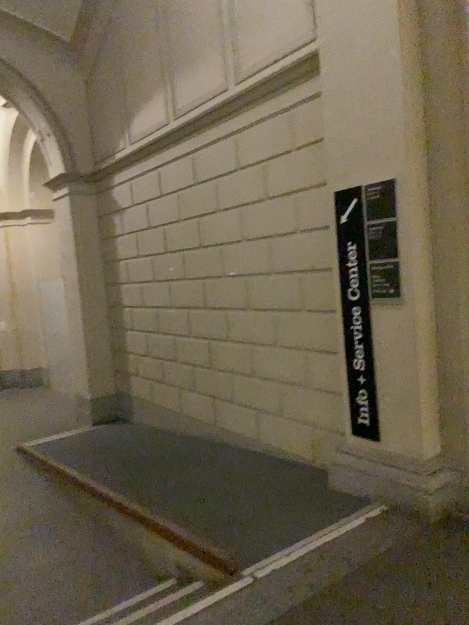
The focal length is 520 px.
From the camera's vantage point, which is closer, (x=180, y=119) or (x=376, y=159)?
(x=376, y=159)

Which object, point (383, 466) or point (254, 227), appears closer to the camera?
point (383, 466)

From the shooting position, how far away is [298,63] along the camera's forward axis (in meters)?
3.45

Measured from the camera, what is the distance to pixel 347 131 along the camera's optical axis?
2990 millimetres

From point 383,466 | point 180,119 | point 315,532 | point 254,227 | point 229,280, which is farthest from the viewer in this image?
point 180,119

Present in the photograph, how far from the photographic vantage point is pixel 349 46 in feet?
9.56

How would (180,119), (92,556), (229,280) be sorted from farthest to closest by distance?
1. (180,119)
2. (229,280)
3. (92,556)

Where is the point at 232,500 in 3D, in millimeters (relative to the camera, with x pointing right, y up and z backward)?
(-9, -1245, -3312)

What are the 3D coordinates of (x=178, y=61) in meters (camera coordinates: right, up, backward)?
(-0.51, 2.28, -4.82)

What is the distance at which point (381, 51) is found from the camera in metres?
2.76

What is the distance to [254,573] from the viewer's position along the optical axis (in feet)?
7.84

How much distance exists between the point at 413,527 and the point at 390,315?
3.65 ft

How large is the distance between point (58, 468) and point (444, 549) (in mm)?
3215

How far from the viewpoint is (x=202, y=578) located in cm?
253

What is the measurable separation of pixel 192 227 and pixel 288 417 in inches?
76.4

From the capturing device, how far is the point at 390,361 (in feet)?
9.59

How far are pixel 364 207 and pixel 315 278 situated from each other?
74cm

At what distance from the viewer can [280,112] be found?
3660 millimetres

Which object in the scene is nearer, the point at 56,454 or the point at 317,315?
the point at 317,315

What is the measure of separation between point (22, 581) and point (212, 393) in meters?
2.13

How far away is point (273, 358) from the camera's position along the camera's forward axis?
4000 mm

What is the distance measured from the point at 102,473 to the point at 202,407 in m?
1.16

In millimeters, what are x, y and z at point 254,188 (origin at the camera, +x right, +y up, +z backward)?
(159, 906, -3994)
